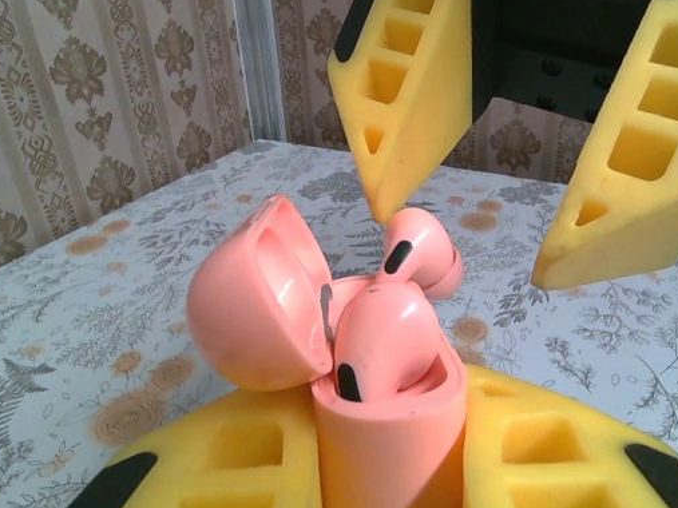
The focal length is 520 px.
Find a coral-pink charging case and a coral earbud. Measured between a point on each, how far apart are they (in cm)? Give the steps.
Coral-pink charging case: at (252, 302), depth ≈ 7.1 cm
Coral earbud: at (389, 329), depth ≈ 7.7 cm
Difference across the image ≈ 1.9 cm
Depth difference = 7.7 - 7.1 = 0.6 cm
Straight-line distance = √(difference across the image² + depth difference²) = √(1.9² + 0.6²) = 2.0 cm
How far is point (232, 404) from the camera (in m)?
0.080
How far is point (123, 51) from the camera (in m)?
0.612
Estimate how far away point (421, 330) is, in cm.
7.9
